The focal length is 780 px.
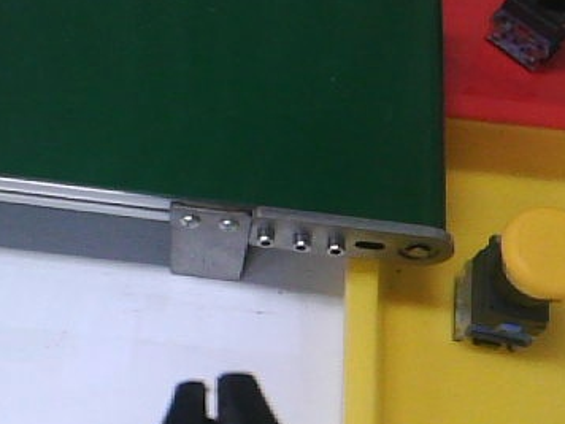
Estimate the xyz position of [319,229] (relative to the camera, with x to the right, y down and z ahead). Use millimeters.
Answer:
(15, 7, 313)

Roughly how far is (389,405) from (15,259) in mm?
185

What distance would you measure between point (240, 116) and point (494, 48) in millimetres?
187

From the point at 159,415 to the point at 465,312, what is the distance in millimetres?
142

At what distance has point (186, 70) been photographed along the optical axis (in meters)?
0.337

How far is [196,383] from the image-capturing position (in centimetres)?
11.2

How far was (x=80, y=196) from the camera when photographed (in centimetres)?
30.8

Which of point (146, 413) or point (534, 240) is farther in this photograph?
point (146, 413)

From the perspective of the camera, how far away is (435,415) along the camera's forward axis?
0.350 metres

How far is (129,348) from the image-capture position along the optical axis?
0.348m

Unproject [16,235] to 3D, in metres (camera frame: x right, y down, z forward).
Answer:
(-0.128, 0.011, 0.367)

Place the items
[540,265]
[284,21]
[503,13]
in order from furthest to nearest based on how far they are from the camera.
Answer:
[503,13]
[284,21]
[540,265]

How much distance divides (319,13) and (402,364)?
0.535 ft

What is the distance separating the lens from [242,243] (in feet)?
1.083

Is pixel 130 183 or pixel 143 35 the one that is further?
pixel 143 35

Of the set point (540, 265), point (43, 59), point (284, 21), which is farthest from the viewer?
point (284, 21)

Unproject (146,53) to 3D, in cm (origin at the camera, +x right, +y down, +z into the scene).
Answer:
(-5.9, -6.9, 33.9)

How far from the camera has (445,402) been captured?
35.4 centimetres

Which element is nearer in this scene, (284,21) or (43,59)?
(43,59)

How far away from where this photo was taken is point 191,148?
0.320 metres

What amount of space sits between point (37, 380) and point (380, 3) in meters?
0.230

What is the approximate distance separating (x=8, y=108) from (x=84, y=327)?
10.4 centimetres

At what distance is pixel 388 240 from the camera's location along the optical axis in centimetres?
31.7
